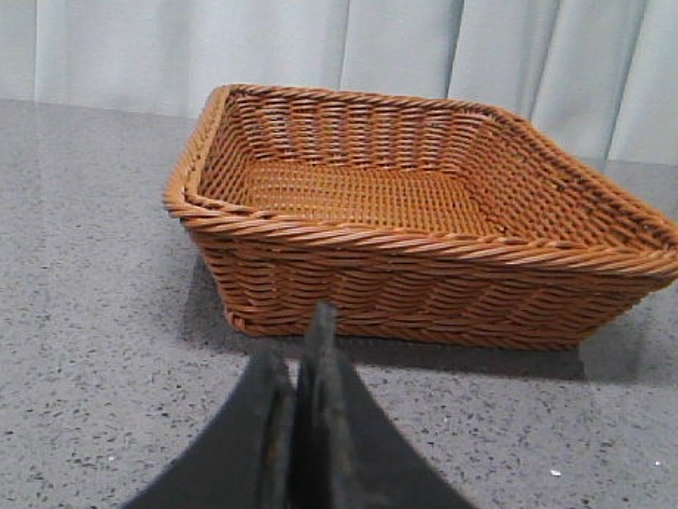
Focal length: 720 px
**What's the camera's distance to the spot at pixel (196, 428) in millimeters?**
269

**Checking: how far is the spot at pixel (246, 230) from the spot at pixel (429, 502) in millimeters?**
217

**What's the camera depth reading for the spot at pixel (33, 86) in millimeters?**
745

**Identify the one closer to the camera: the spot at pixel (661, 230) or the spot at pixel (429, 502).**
spot at pixel (429, 502)

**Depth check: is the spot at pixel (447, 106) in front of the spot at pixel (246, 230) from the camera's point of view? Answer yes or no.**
No

